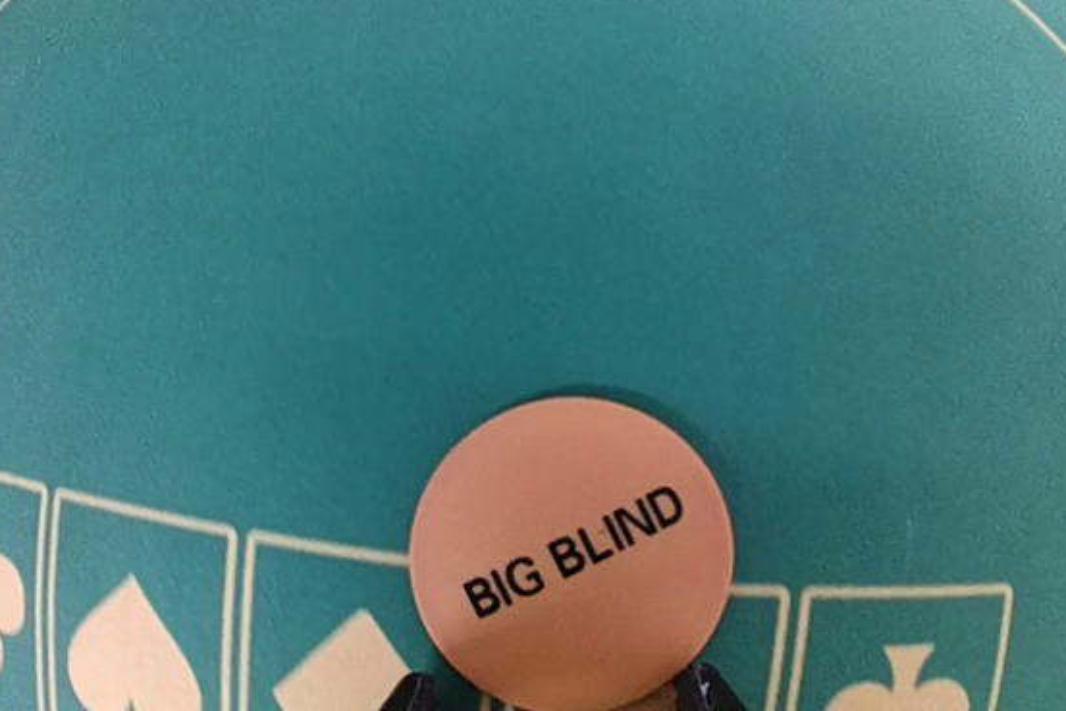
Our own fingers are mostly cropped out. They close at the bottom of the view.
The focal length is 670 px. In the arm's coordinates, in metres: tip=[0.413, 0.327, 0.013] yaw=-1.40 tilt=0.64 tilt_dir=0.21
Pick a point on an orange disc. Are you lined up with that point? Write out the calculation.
Orange disc: at (573, 540)
Spot straight below the gripper: (558, 702)
Error right in the picture ≈ 0.002 m
Error up in the picture ≈ 0.026 m
Picture right, in the arm's axes = (cos(yaw), sin(yaw)) = (cos(-1.40), sin(-1.40)) = (0.170, -0.985)
Picture up, in the arm's axes = (-sin(yaw), cos(yaw)) = (0.985, 0.170)
Move = error right * picture right + error up * picture up = 0.002 * (0.170, -0.985) + 0.026 * (0.985, 0.170) = (0.026, 0.002) m
Goal = tip + move = (0.413, 0.327) + (0.026, 0.002) = (0.439, 0.329) m
Distance to move = sqrt(0.026^2 + 0.002^2) = 0.026 m
Lined up (within 0.02 m)? 0.026 >= 0.02, so no
